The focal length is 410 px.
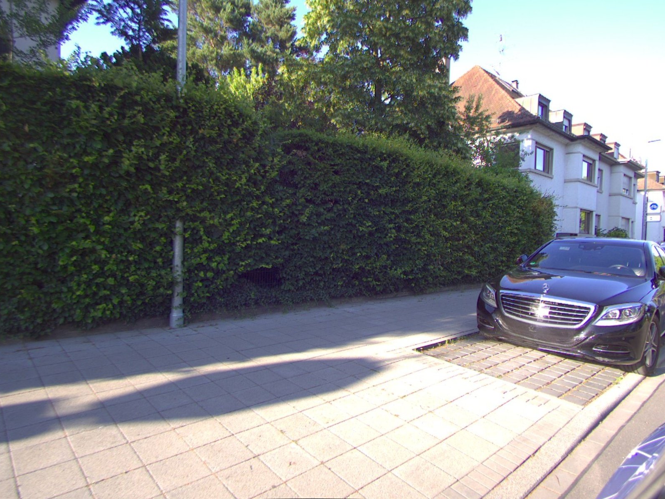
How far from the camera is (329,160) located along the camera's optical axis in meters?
7.00

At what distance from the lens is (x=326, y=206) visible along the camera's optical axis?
7.10 metres

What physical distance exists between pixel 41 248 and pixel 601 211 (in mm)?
33059

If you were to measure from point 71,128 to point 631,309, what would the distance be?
632 cm

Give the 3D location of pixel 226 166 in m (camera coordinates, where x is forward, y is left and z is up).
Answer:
(5.75, 1.50, 1.13)

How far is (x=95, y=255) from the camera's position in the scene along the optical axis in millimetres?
4726

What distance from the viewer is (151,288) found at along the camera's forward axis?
17.1 ft

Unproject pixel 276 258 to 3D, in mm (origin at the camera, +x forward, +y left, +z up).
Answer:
(6495, 887, -131)

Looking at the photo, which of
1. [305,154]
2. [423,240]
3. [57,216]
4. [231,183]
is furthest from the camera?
[423,240]

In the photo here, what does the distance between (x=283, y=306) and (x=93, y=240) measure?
3.09m

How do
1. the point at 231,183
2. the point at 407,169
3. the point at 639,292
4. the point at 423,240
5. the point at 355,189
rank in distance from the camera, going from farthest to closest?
the point at 423,240, the point at 407,169, the point at 355,189, the point at 231,183, the point at 639,292

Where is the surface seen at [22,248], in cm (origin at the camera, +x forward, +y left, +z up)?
(424, 329, 1)

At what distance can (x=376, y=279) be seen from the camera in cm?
824

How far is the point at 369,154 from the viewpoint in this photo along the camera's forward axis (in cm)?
759

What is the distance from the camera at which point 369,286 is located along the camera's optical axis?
27.1 feet

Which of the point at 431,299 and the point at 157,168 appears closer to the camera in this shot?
the point at 157,168

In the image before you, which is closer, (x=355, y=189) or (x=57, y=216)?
(x=57, y=216)

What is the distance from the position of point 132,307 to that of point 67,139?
2.05m

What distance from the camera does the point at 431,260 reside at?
9390 mm

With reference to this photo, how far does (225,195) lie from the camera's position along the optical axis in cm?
576

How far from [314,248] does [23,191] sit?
13.5 ft

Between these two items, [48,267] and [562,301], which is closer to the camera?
[48,267]

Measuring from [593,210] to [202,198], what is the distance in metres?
27.0
